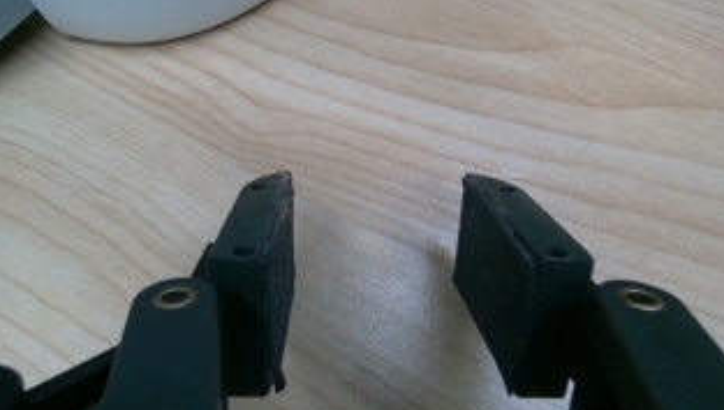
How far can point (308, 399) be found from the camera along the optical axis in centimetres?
9.7

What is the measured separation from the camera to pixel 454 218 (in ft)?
0.39

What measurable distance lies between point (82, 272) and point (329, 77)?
3.10 inches

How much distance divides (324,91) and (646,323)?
0.10 m

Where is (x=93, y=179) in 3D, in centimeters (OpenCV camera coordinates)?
(-6.5, -0.6, 11.8)

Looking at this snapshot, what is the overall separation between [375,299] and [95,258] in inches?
2.46

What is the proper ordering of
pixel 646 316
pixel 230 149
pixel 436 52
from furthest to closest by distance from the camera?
pixel 436 52 > pixel 230 149 > pixel 646 316

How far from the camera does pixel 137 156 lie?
0.12 meters

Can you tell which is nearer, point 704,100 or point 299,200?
point 299,200

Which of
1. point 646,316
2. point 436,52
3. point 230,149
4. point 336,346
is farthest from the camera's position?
point 436,52

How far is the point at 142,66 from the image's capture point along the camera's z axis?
0.448 ft

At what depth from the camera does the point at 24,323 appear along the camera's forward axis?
0.10m

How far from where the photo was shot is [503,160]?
0.13 metres

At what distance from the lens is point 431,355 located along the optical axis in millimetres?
103

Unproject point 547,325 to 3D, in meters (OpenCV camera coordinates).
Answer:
(0.026, 0.017, 0.073)

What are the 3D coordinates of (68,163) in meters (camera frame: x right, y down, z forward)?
(-0.073, -0.010, 0.120)

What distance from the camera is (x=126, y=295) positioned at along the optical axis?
105 mm

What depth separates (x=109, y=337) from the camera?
0.10 meters

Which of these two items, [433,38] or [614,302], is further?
[433,38]

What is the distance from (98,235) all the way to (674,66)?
0.16 meters

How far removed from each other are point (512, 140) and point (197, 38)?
93 mm

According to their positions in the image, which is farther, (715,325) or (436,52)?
(436,52)
